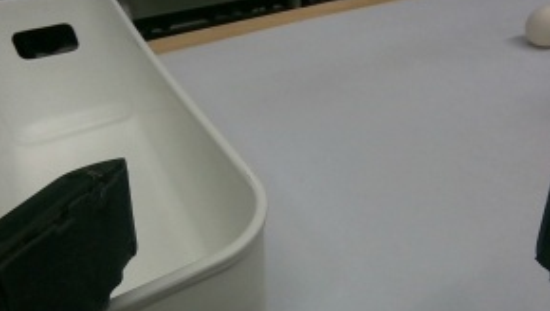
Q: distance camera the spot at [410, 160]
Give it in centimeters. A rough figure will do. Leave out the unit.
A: 28
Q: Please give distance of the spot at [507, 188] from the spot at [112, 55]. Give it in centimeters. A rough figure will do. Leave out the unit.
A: 29
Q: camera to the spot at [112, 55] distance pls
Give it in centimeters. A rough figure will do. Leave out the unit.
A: 31
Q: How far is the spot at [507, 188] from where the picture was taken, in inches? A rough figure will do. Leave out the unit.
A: 10
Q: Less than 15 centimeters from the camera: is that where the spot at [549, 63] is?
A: No.
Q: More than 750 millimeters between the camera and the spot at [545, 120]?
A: No.
